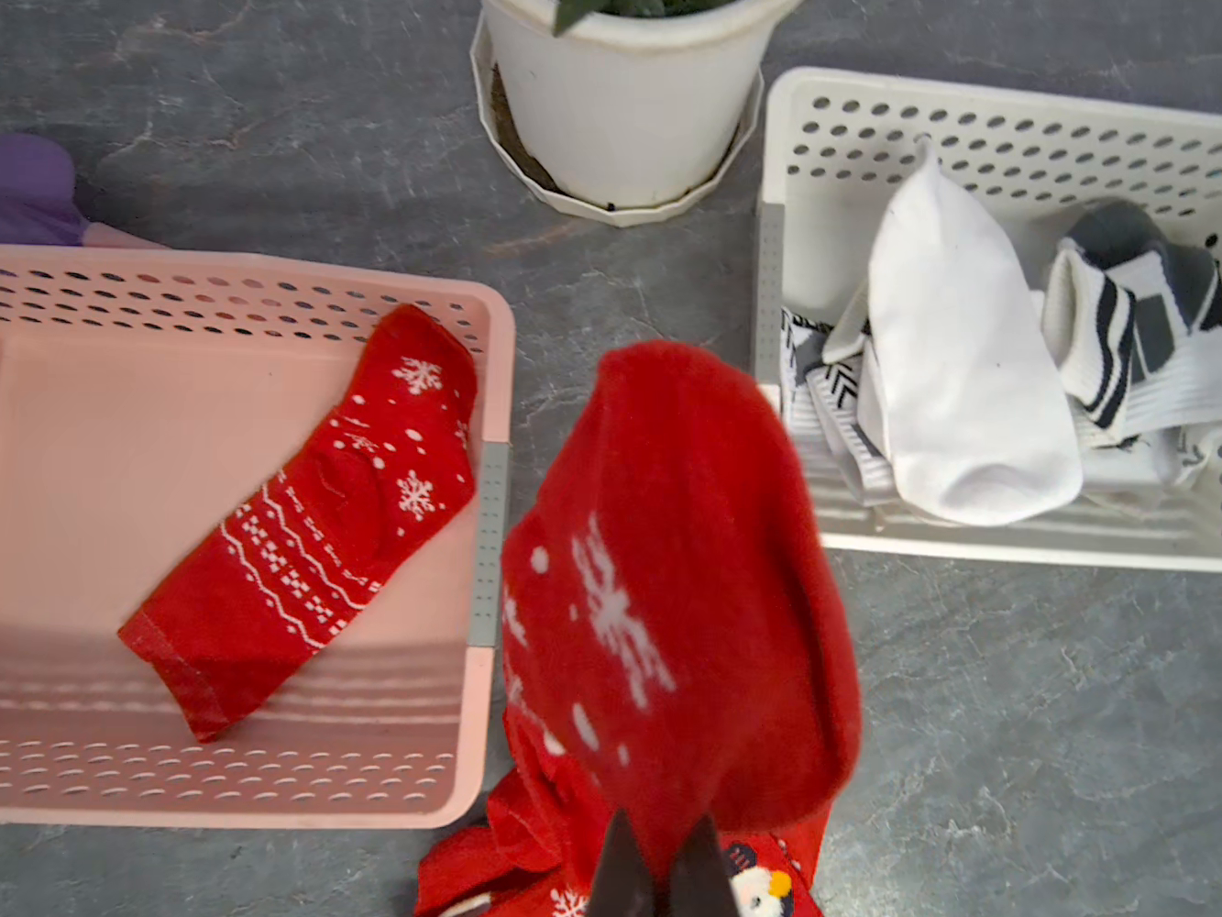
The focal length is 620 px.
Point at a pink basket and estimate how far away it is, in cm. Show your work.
Pixel: (136, 789)
Opposite edges: (114, 825), (139, 250)
Size in the image = sqrt((139 - 114)^2 + (825 - 250)^2) = 576 px
Actual size: about 21.7 cm
Depth = focal length * actual size / size in the image = 620 * 21.7 / 576 = 23.4 cm
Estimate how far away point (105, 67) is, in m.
0.355
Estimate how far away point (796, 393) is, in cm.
34.0
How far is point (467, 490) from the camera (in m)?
0.332
